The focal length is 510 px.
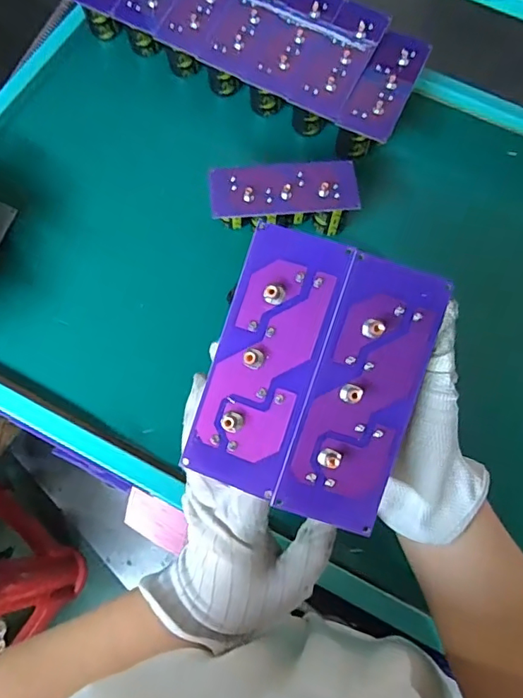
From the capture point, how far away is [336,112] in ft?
1.702

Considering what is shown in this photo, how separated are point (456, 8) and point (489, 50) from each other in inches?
5.54

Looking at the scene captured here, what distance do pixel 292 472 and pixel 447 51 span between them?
5.093 feet

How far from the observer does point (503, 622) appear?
27.8cm

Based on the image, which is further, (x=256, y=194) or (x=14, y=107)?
(x=14, y=107)

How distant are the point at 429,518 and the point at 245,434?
4.94 inches

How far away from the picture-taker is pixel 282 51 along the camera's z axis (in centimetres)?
53.4

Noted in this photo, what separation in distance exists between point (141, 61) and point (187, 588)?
564 mm

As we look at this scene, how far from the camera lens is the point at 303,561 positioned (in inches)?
11.51

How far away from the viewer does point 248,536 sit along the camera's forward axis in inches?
11.11

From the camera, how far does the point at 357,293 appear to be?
26.3 cm

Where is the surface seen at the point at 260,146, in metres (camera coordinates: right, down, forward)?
(-0.002, -0.238, 0.603)

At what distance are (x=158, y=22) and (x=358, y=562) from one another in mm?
576

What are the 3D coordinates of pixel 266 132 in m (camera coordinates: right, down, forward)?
(0.006, -0.253, 0.598)

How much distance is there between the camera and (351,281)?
0.263 metres

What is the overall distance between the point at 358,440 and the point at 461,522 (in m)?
0.094

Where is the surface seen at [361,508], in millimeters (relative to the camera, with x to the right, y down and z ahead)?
(52, 83, 266)

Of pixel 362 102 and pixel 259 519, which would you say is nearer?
pixel 259 519

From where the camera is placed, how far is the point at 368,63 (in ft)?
1.749

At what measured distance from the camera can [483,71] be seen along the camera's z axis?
1.426 metres

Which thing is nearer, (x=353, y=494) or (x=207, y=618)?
(x=353, y=494)

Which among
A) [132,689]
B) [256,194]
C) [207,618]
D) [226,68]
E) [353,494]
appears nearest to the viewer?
[132,689]

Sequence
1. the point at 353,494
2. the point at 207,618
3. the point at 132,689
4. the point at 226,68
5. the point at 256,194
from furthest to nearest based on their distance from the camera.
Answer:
the point at 226,68 → the point at 256,194 → the point at 207,618 → the point at 353,494 → the point at 132,689
